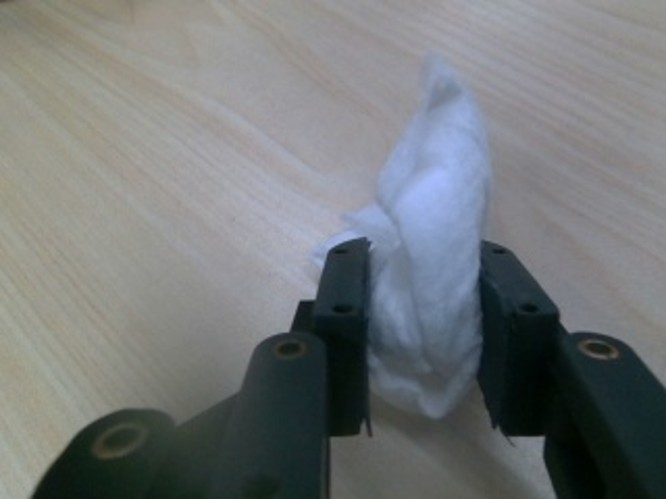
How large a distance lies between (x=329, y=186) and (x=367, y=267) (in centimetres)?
5.7

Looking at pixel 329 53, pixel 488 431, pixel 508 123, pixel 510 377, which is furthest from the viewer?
pixel 329 53

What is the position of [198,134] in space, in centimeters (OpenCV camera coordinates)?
(-4.5, -4.0, 15.9)

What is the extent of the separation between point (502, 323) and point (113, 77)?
0.563ft

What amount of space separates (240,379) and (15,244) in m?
0.09

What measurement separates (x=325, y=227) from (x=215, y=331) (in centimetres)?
4.2

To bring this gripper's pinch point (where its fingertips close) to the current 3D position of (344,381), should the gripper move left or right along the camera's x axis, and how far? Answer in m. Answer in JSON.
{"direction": "left", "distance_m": 0.018}

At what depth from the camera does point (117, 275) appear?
0.447 ft

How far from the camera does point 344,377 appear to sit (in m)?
0.07

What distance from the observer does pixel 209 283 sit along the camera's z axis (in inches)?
5.16

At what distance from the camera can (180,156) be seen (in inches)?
6.12

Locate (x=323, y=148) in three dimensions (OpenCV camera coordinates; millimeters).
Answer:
(-3, -33, 150)

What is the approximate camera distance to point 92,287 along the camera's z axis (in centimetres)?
13.5

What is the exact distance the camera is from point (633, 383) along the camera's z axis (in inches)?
2.25

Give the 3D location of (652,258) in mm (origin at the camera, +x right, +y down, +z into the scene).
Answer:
(89, 3, 117)

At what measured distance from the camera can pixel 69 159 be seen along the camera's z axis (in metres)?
0.16

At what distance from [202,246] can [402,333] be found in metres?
0.08

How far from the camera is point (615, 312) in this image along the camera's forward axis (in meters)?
0.11

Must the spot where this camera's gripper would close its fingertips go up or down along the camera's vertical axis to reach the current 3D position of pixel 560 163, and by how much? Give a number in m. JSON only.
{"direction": "up", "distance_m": 0.034}

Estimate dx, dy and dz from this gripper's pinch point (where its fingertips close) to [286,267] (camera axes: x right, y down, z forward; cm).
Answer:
(-3.3, -0.1, 2.0)

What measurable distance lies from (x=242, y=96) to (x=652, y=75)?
14.6 centimetres

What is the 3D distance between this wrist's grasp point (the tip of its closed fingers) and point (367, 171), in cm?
4.6

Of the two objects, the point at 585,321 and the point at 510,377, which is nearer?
the point at 510,377

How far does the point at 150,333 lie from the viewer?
0.414 ft

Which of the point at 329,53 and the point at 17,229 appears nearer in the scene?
the point at 17,229

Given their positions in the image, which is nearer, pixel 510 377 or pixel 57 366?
pixel 510 377

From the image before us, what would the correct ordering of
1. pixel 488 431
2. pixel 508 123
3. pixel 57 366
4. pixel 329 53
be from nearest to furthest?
1. pixel 488 431
2. pixel 57 366
3. pixel 508 123
4. pixel 329 53
